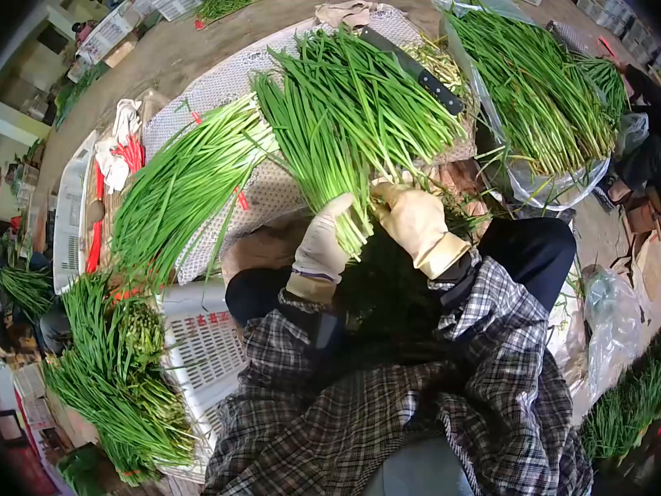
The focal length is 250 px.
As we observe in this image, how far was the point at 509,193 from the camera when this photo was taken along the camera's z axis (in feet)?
2.082

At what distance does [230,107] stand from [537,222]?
0.577 meters

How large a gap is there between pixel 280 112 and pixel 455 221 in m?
0.548

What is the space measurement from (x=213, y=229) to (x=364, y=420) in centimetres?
39.7

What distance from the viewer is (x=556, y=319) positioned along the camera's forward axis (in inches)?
24.36

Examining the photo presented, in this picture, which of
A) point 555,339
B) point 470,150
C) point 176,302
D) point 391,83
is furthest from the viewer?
point 555,339

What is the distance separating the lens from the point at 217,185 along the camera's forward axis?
415mm

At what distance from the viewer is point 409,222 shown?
0.310m

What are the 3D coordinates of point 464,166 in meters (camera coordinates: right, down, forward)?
(0.392, -0.242, 0.644)

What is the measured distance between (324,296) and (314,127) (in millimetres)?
278

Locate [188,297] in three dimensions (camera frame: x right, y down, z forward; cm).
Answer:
(-36.4, 12.5, 57.2)

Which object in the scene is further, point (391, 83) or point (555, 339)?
point (555, 339)

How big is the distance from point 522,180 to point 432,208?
14.43 inches

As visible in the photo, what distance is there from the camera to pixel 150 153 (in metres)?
0.504

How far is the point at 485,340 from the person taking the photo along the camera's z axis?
9.72 inches

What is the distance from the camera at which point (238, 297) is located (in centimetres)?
39.5

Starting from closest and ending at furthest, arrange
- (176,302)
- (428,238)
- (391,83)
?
(428,238), (391,83), (176,302)

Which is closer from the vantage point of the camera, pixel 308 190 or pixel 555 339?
pixel 308 190

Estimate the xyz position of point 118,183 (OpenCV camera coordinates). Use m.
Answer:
(-0.611, -0.187, 0.524)

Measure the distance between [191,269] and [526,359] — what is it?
57.9 cm

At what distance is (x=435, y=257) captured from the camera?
0.290 m

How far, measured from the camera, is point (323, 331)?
0.325 m
